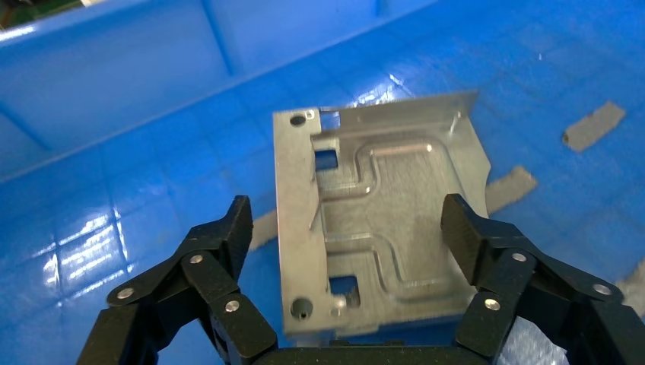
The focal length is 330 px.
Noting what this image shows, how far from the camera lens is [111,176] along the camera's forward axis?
0.727 ft

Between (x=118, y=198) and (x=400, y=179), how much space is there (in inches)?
6.95

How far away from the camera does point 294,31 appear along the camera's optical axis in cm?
25.1

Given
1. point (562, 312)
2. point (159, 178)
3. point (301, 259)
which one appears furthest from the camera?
point (159, 178)

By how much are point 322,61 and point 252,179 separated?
0.393 feet

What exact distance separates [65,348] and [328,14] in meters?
0.266

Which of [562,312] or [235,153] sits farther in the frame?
[235,153]

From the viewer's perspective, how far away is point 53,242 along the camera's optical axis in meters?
0.197

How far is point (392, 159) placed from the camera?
0.633 ft

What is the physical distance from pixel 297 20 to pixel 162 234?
0.580ft

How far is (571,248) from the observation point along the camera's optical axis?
0.166 meters

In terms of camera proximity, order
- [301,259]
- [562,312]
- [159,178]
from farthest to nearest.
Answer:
[159,178] > [301,259] > [562,312]

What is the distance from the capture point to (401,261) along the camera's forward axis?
0.161m

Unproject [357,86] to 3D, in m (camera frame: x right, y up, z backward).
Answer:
(0.025, 0.075, -0.246)

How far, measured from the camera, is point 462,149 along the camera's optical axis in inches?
7.60

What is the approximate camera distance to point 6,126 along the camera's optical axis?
0.202 metres

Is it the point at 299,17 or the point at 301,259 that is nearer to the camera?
the point at 301,259

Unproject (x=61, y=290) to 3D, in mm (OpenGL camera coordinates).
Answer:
(-144, -57, -180)

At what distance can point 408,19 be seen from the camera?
0.285 metres

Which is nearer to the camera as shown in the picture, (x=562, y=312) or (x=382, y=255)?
(x=562, y=312)

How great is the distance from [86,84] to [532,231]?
27.6 cm

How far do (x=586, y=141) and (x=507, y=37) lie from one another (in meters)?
0.110

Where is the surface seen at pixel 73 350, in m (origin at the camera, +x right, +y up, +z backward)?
(-0.124, -0.081, -0.162)
